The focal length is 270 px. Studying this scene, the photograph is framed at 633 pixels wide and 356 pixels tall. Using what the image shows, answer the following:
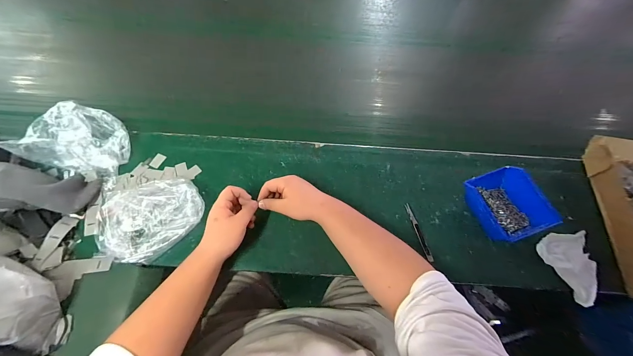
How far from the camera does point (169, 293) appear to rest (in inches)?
15.78

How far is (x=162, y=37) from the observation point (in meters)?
1.183

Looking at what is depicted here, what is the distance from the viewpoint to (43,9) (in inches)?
36.16

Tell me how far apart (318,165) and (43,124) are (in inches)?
22.78

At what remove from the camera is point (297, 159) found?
59.2 cm

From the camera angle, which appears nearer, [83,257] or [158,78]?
[83,257]

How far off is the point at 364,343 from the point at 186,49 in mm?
1357

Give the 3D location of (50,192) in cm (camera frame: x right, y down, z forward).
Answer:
(-48.3, 2.6, 48.3)

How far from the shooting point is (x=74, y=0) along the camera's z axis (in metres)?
0.949

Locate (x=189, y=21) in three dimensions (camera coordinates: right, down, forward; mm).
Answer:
(-563, -695, 1182)

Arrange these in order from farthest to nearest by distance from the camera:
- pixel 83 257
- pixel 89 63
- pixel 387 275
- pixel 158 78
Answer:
pixel 158 78 → pixel 89 63 → pixel 83 257 → pixel 387 275

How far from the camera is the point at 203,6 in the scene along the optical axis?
116.2cm

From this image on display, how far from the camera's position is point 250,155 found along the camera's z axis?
596 millimetres

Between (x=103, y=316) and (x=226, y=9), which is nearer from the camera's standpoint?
(x=103, y=316)

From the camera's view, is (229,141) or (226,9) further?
(226,9)

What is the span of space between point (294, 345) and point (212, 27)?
1.319 meters

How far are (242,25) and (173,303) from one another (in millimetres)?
1235

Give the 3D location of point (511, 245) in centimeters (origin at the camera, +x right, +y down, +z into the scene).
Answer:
(41.2, 14.3, 56.2)

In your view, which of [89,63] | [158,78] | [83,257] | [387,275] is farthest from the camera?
[158,78]

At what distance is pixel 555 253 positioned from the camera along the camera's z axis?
51.3 centimetres

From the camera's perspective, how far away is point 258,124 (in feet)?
4.846

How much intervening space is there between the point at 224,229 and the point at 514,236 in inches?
22.25

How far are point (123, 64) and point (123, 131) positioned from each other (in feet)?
2.646
